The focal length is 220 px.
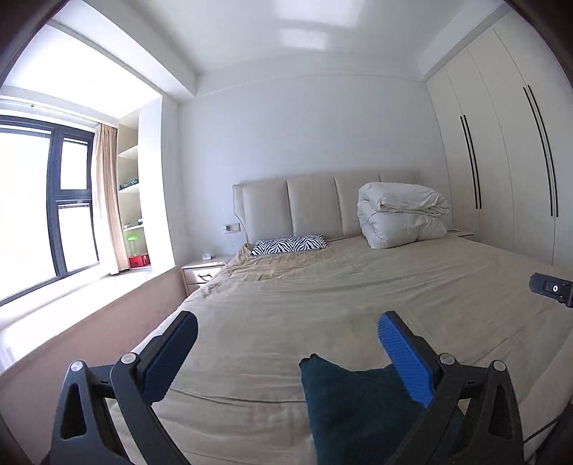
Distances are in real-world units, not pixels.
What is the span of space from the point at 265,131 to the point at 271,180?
585 mm

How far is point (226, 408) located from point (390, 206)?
1.41 m

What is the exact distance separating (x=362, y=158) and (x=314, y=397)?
2243 millimetres

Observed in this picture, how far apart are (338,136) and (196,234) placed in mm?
1953

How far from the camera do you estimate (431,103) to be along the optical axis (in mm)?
1840

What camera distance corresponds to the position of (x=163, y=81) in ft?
5.15

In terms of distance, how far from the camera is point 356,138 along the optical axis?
6.680ft

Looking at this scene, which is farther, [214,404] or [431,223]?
[431,223]

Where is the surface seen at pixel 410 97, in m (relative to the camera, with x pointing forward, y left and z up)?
(1.866, -1.470, 1.791)

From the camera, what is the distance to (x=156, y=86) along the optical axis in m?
1.59

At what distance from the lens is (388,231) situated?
53.27 inches

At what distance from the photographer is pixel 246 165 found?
225.1 centimetres

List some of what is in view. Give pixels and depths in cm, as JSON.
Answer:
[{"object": "dark teal cloth", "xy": [351, 404], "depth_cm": 25.6}]

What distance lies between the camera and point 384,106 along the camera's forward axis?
1928 mm

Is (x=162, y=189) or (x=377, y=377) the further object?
(x=162, y=189)

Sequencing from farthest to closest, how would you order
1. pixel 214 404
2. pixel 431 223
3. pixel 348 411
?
1. pixel 431 223
2. pixel 214 404
3. pixel 348 411

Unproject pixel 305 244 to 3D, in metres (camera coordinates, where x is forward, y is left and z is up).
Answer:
(1.804, -0.150, 0.021)

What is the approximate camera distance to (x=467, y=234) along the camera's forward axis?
63.53 inches
